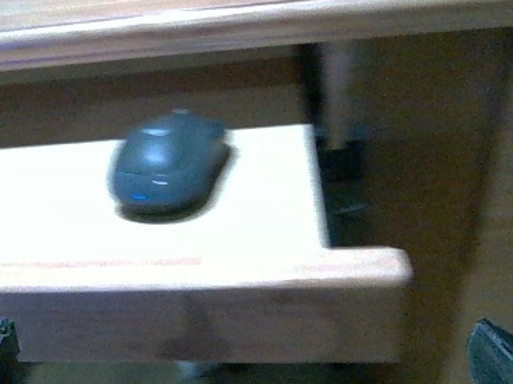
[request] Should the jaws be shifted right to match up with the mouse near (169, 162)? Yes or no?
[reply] No.
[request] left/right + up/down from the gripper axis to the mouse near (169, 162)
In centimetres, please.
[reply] It's 2.1 centimetres to the left and 5.1 centimetres down.
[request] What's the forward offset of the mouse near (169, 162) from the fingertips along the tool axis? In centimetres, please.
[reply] 19.0 centimetres or so.
